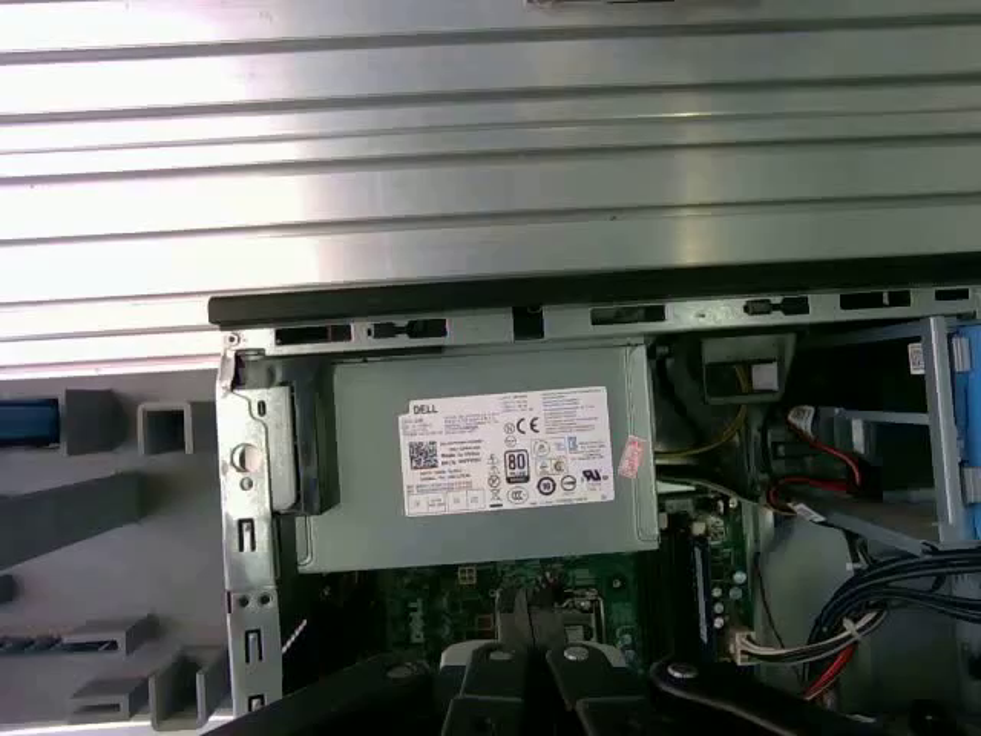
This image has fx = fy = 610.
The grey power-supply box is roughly 75 millimeters across.
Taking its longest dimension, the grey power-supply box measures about 116 millimeters.
